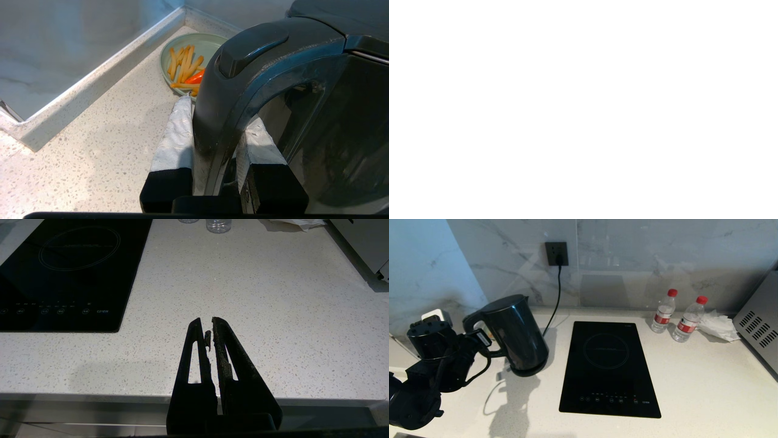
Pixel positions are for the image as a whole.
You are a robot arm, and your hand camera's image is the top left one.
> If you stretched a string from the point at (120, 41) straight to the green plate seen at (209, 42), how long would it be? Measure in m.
0.204 meters.
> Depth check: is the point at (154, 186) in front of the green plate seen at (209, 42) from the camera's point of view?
Yep.
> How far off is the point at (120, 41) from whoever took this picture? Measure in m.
0.354 meters.
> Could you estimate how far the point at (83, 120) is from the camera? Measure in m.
0.319 meters.
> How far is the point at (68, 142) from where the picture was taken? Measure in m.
0.295 meters.
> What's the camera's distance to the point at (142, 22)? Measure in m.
0.387 meters.
